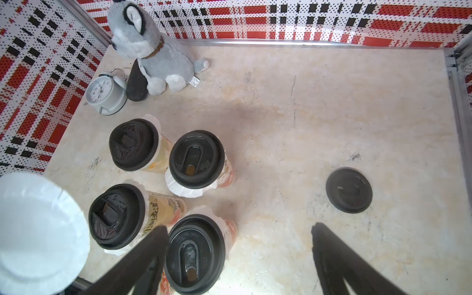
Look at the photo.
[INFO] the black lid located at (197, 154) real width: 83 mm
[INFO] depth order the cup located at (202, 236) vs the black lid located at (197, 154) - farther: the black lid
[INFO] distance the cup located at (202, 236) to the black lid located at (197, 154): 107 mm
